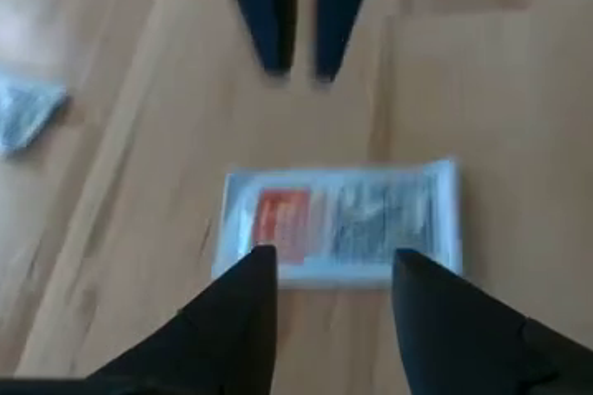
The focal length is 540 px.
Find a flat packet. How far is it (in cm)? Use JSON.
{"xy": [339, 220], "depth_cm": 14.2}
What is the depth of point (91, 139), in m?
0.181
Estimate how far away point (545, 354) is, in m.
0.065
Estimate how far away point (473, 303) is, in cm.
8.0
